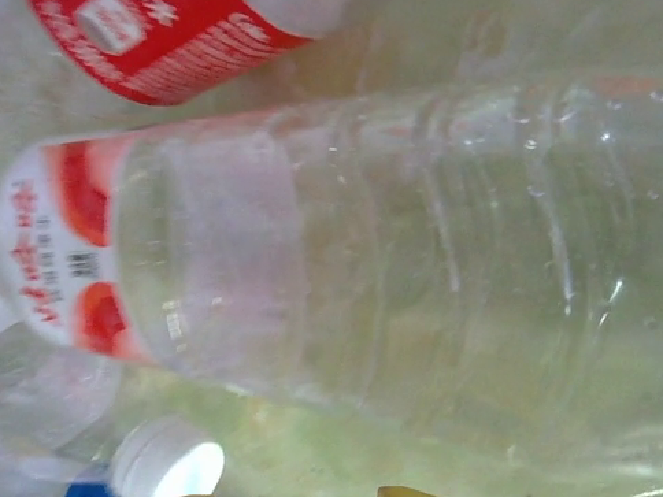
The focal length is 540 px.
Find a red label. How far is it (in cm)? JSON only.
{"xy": [159, 40], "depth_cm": 10.6}
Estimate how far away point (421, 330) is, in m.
0.142
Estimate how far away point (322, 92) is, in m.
0.142
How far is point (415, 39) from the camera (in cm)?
12.5
